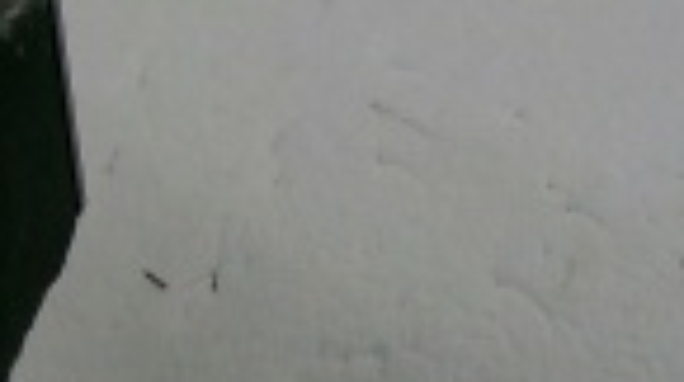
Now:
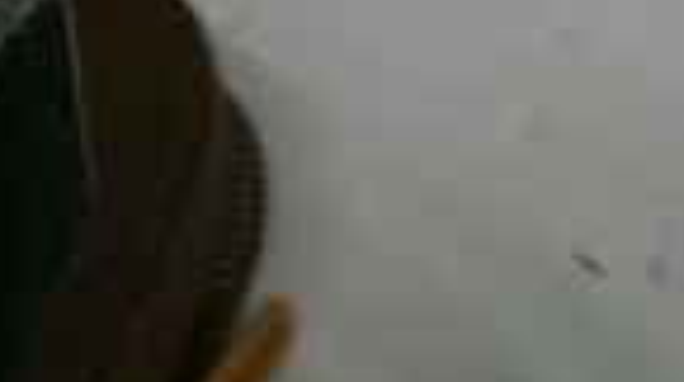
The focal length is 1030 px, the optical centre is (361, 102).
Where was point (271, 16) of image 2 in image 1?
out of view
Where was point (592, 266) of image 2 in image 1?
[158, 283]
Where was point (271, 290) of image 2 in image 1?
out of view
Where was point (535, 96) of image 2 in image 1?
[111, 136]
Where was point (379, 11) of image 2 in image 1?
out of view
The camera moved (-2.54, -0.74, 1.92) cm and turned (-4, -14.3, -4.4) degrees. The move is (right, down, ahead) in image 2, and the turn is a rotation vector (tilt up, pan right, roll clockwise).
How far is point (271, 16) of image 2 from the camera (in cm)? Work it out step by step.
Same point in image 1: out of view, so can't triangulate
Depth by eye: about 17.8 cm
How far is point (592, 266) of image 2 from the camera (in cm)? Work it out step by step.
Same point in image 1: (158, 283)
Lens distortion: small
Without the rotation = (158, 283) rotated by (4, 14.3, 4.4) degrees = (408, 201)
Parallax in x = 408 - 592 = -184 px
Pixels from centre = 408 - 361 = 47 px
Depth = (focal length * move right - pixels from centre * move ahead) / parallax = (1030 * (-2.54) - 47 * 1.92) / (-184) = (-2616.2 - 90.24) / (-184) = -2706.44 / (-184) = 14.7 cm
